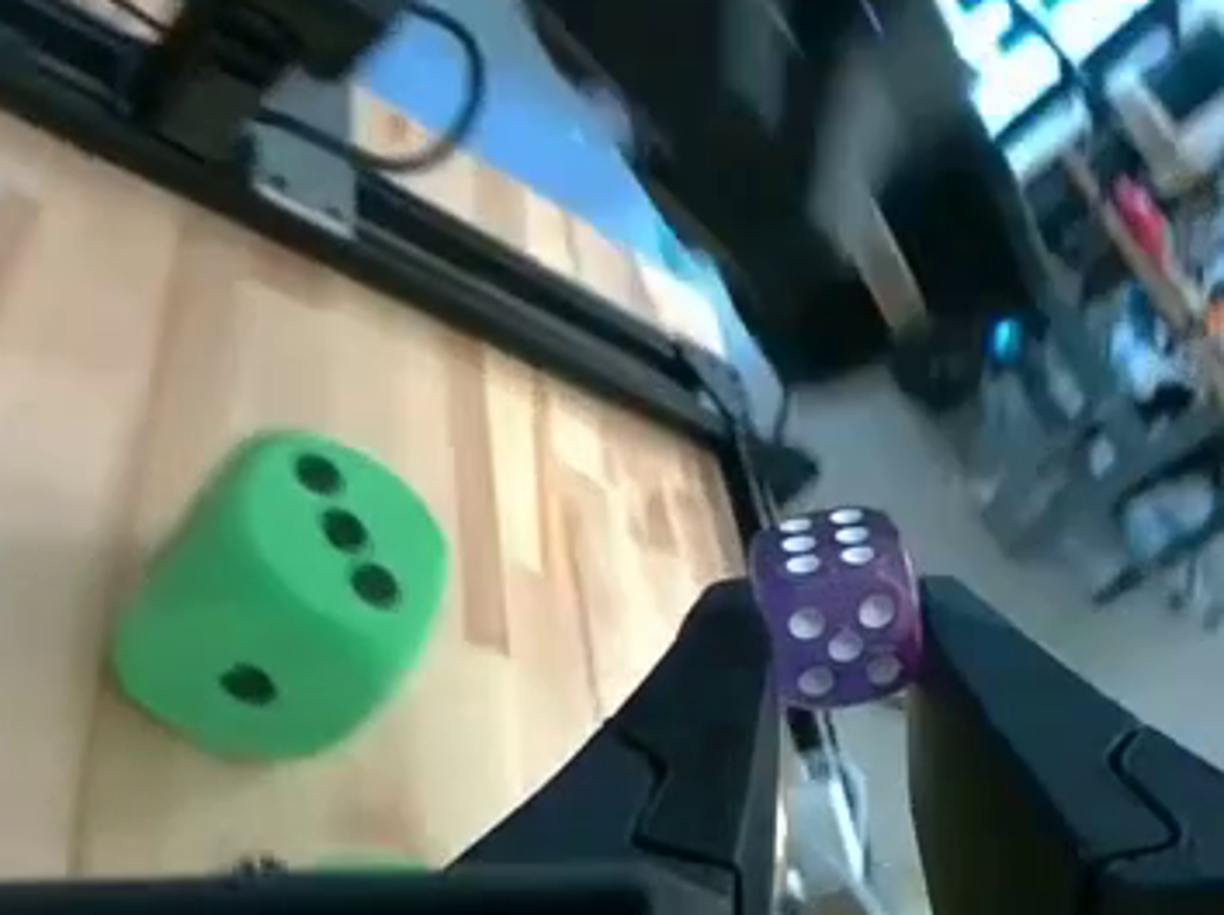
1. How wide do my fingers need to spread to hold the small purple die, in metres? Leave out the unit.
0.014
